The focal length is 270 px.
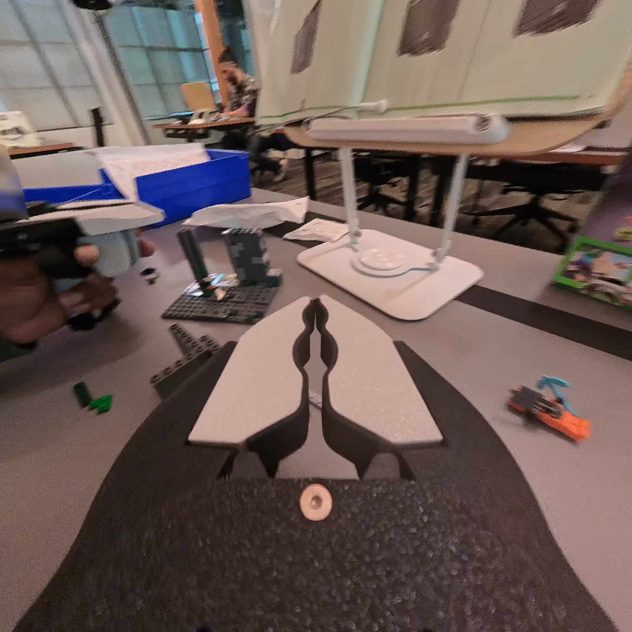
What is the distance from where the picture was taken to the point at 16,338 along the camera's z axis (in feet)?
0.791

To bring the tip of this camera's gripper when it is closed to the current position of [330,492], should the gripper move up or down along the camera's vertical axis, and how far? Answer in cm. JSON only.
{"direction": "down", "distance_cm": 4.3}

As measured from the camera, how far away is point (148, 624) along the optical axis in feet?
0.121

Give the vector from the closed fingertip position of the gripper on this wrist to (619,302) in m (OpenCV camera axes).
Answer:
(0.322, -0.006, 0.137)

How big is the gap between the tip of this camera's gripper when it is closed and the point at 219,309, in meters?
0.211

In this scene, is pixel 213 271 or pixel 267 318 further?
pixel 213 271

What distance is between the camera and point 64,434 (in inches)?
8.33

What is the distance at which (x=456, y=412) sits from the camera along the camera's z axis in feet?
0.232

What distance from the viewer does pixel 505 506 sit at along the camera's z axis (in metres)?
0.052

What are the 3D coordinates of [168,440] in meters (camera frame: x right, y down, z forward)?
(-0.035, 0.030, 0.064)

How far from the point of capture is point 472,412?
71mm

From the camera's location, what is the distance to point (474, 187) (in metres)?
3.033

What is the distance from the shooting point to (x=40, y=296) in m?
0.236

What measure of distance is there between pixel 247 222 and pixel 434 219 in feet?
5.646

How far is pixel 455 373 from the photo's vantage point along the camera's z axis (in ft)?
0.764

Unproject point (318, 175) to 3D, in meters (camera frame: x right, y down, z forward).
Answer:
(0.033, -2.152, 4.075)

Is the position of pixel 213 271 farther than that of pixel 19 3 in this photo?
No

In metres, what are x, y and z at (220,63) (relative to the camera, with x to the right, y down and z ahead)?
(-1.243, -3.296, 3.459)

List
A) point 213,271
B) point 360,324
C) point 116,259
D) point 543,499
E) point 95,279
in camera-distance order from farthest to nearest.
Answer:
point 213,271 → point 95,279 → point 116,259 → point 543,499 → point 360,324

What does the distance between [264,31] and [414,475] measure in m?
6.573

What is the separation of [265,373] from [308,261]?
336 mm

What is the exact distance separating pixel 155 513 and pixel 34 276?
28.3 cm

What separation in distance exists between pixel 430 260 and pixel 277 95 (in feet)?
0.993

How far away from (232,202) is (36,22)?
7.612 m

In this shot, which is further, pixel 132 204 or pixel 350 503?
pixel 132 204

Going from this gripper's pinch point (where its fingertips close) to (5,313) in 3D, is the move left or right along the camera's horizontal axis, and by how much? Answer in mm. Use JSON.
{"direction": "left", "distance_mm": 264}

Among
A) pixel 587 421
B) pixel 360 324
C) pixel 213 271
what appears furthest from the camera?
pixel 213 271
